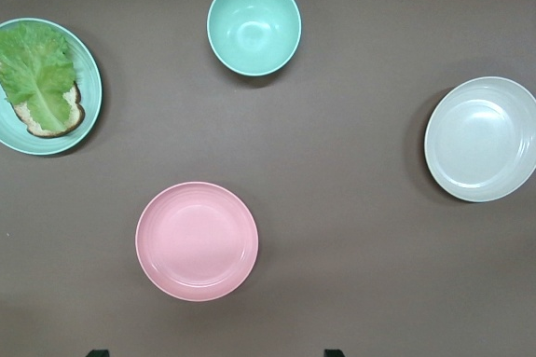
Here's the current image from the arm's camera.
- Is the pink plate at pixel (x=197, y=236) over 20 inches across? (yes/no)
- No.
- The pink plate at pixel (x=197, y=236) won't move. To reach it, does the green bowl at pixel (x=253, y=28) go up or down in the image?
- Down.
